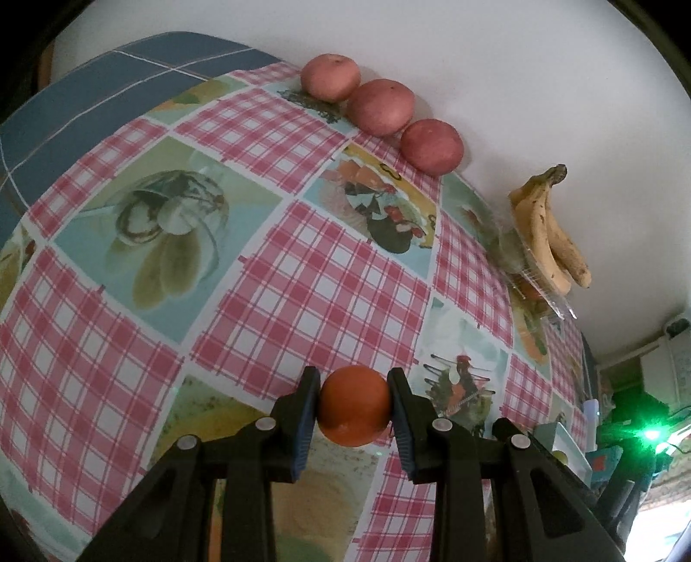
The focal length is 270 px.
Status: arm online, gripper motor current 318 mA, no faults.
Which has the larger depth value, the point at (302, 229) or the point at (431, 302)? The point at (431, 302) is deeper.
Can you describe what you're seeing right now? I see my black gripper around an orange round object above a red-and-white checkered tablecloth, with reddish potato-like objects and bananas by a pale wall.
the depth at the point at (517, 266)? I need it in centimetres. 26.7 cm.
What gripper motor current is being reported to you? The gripper motor current is 318 mA.
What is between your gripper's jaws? An orange round object.
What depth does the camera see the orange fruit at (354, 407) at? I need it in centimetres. Somewhere near 9.4 cm.
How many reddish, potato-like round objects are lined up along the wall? There are three of them.
